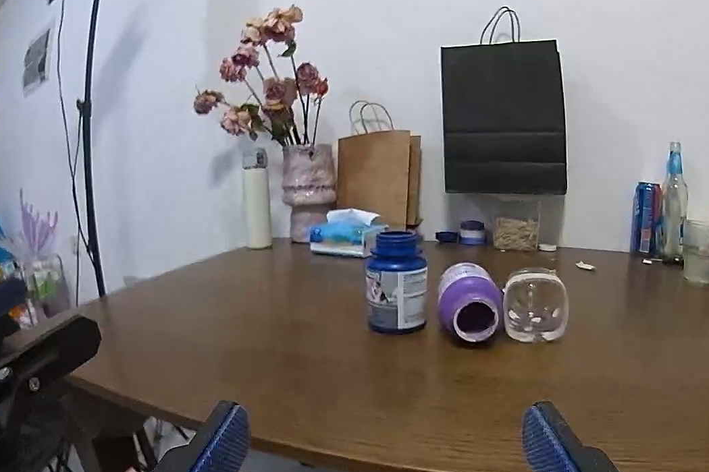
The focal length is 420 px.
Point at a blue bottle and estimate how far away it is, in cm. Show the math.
Position in the image: (397, 282)
Endpoints: (396, 230), (396, 334)
Span in pixels = 334 − 230 = 104 px
Physical span ≈ 10.4 cm
Distance = focal length × physical span ÷ span in pixels = 420 × 10.4 ÷ 104 = 42.0 cm
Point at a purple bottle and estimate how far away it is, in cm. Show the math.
Position in the image: (470, 304)
Endpoints: (437, 302), (502, 304)
Span in pixels = √((502 − 437)² + (304 − 302)²) = 65 px
Physical span ≈ 6.0 cm
Distance = focal length × physical span ÷ span in pixels = 420 × 6.0 ÷ 65 = 38.8 cm
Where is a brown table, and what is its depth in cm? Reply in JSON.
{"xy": [628, 373], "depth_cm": 31.2}
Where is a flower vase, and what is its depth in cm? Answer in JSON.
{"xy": [309, 191], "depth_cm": 93.5}
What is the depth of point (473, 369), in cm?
34.2
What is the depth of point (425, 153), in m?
0.936
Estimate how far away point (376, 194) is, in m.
0.920
